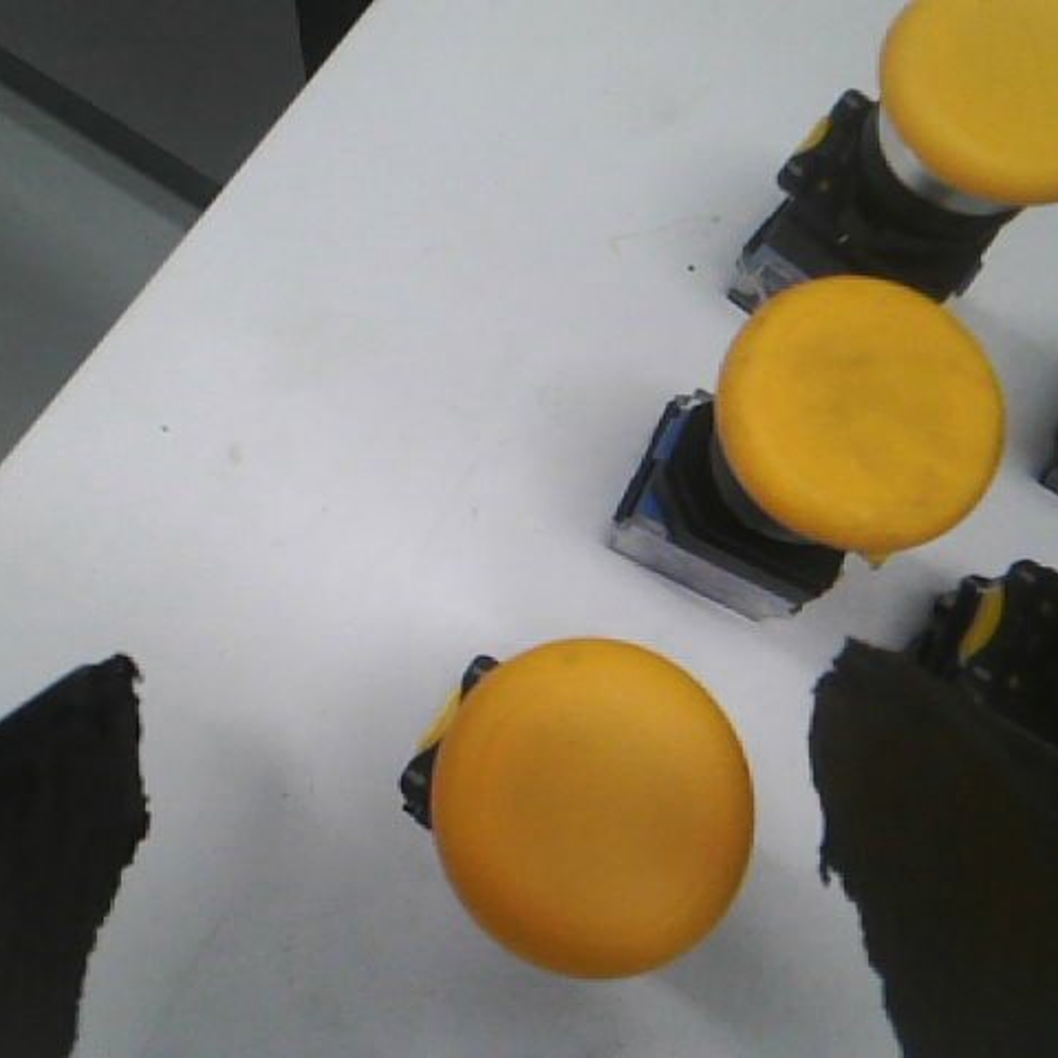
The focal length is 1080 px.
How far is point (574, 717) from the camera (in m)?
0.129
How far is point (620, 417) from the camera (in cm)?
21.9
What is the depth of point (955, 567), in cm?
21.6
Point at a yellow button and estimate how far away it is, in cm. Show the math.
Location: (591, 787)
Edge pixels: (592, 640), (592, 977)
Apparent span = 977 − 640 = 337 px
Physical span ≈ 3.8 cm
Depth = focal length × physical span ÷ apparent span = 1080 × 3.8 ÷ 337 = 12.2 cm
